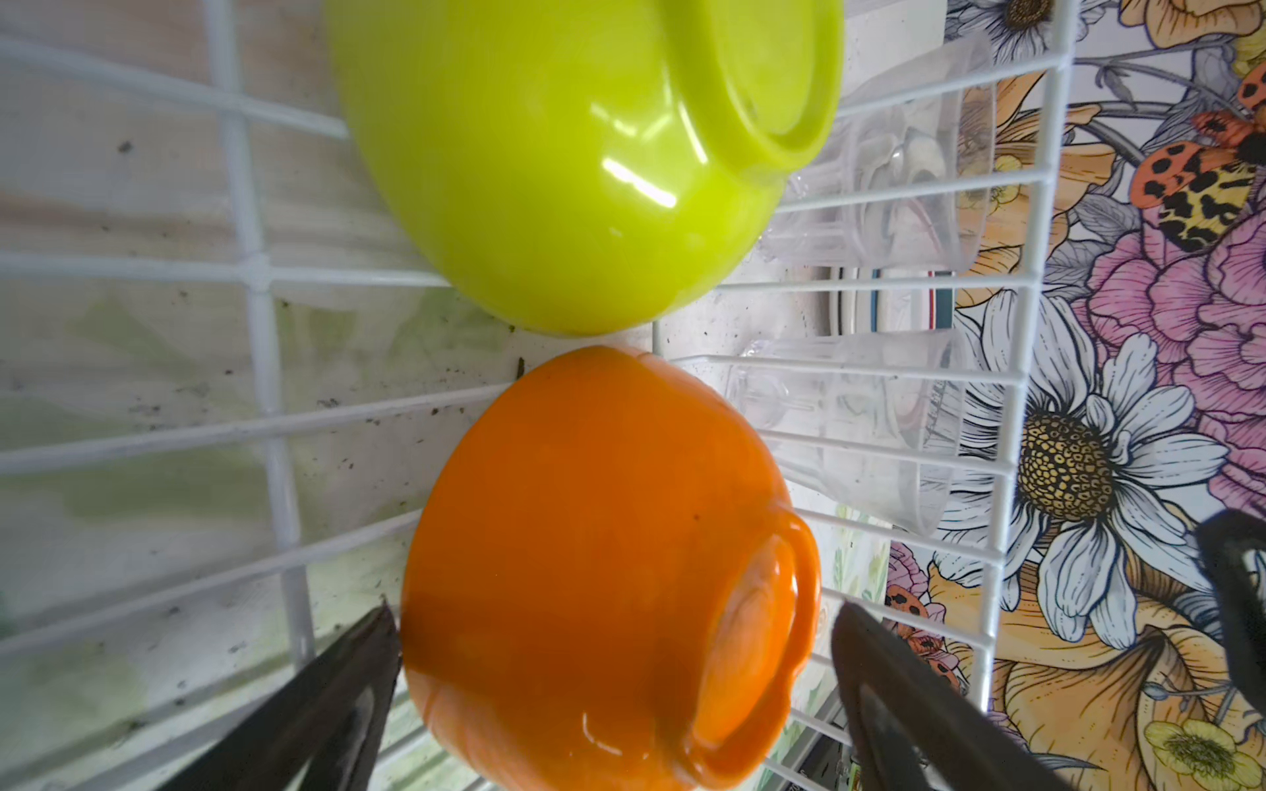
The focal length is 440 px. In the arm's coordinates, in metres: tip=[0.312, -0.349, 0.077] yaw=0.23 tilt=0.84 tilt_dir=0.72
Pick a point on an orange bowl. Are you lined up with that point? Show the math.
Orange bowl: pixel (589, 548)
Where the gripper would land, going straight down: (613, 638)
Offset right in the picture ≈ -0.008 m
Offset up in the picture ≈ 0.022 m
Picture right, in the arm's axes = (cos(yaw), sin(yaw)) = (cos(0.23), sin(0.23)) = (0.974, 0.228)
Picture up, in the arm's axes = (-sin(yaw), cos(yaw)) = (-0.228, 0.974)
Move = offset right × picture right + offset up × picture up = -0.008 × (0.974, 0.228) + 0.022 × (-0.228, 0.974) = (-0.013, 0.020) m
New position = tip + move = (0.312, -0.349) + (-0.013, 0.020) = (0.299, -0.329) m
Length of the move = √((-0.013)² + 0.020²) = 0.024 m
Lined up (within 0.02 m)? 0.024 ≥ 0.02, so no
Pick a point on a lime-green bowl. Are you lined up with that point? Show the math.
Lime-green bowl: pixel (548, 171)
Where the gripper would land, going straight down: (613, 638)
Offset right in the picture ≈ -0.016 m
Offset up in the picture ≈ 0.085 m
Picture right, in the arm's axes = (cos(yaw), sin(yaw)) = (cos(0.23), sin(0.23)) = (0.974, 0.228)
Picture up, in the arm's axes = (-sin(yaw), cos(yaw)) = (-0.228, 0.974)
Move = offset right × picture right + offset up × picture up = -0.016 × (0.974, 0.228) + 0.085 × (-0.228, 0.974) = (-0.035, 0.079) m
New position = tip + move = (0.312, -0.349) + (-0.035, 0.079) = (0.277, -0.270) m
Length of the move = √((-0.035)² + 0.079²) = 0.086 m
Lined up (within 0.02 m)? 0.086 ≥ 0.02, so no
